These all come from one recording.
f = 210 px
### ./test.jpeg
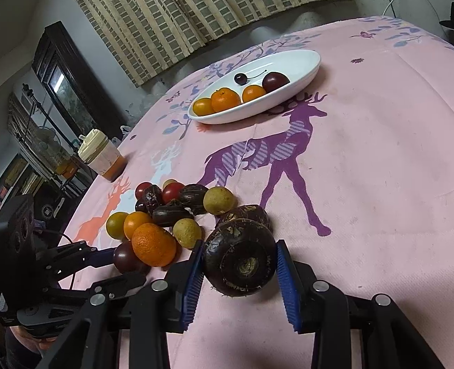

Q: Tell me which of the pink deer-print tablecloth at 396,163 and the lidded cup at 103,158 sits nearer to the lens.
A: The pink deer-print tablecloth.
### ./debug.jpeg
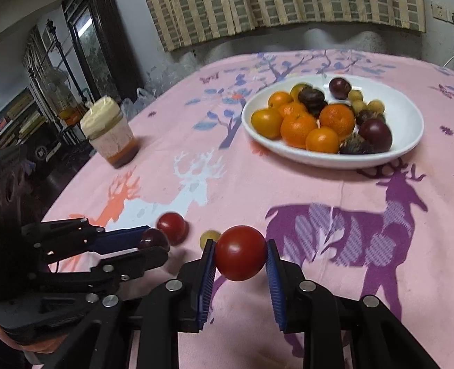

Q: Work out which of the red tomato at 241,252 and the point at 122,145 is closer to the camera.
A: The red tomato at 241,252.
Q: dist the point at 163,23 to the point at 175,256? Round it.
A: 135 cm.
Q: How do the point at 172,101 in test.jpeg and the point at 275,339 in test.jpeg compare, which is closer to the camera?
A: The point at 275,339 in test.jpeg.
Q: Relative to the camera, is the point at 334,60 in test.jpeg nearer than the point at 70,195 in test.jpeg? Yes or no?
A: Yes.
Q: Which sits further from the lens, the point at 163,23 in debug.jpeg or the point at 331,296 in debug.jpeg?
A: The point at 163,23 in debug.jpeg.
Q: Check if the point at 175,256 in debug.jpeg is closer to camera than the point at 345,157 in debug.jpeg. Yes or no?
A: No.
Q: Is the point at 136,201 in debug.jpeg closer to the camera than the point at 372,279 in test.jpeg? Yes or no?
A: No.
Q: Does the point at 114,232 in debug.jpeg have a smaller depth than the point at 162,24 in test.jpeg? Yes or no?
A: Yes.
